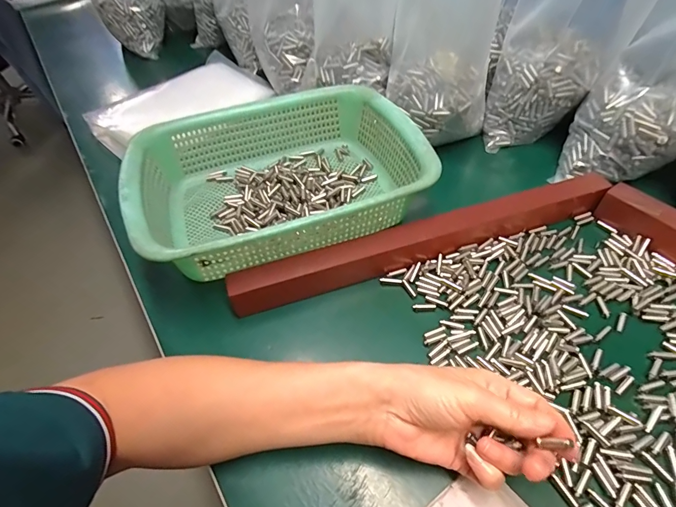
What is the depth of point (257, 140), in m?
0.376
